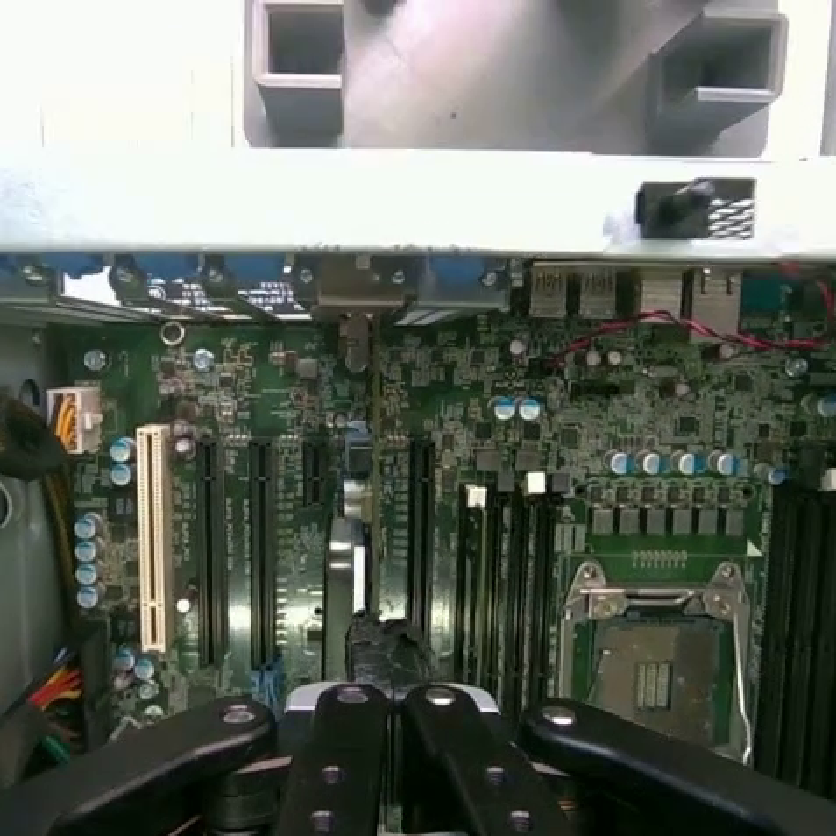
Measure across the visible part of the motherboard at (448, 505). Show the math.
Real size ≈ 27.6 cm
Opposite edges: (76, 493), (775, 516)
Size in the image = √((775 − 76)² + (516 − 493)²) = 699 px
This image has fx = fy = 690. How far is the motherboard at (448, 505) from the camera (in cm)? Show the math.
Depth = focal length × real size / size in the image = 690 × 27.6 / 699 = 27.2 cm
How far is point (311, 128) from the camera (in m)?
0.27
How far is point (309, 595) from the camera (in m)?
0.27
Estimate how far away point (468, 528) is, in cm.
26.7
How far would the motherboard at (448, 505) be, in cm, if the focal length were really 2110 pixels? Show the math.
Depth = focal length × real size / size in the image = 2110 × 27.6 / 699 = 83.3 cm
